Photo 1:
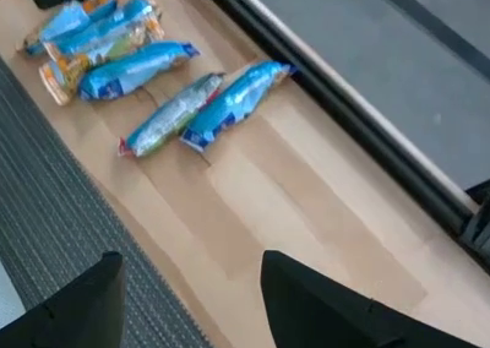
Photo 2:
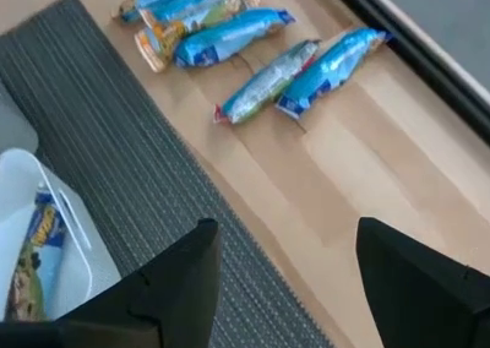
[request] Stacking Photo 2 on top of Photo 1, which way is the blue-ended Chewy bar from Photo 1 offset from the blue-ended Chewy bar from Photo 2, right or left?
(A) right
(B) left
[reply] B
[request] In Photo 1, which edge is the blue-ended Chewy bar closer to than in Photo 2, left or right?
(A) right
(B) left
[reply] B
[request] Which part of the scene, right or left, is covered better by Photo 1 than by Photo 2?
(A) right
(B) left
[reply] A
